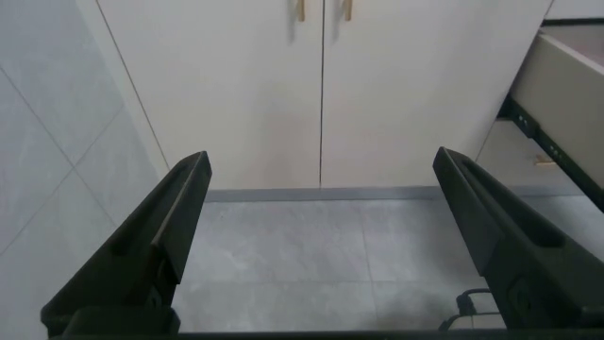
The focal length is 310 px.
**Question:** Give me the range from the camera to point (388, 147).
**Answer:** 75.0 cm

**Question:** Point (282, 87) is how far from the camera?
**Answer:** 63.0 cm

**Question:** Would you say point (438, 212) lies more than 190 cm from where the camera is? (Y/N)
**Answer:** N

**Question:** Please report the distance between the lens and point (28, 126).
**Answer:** 45.4 cm

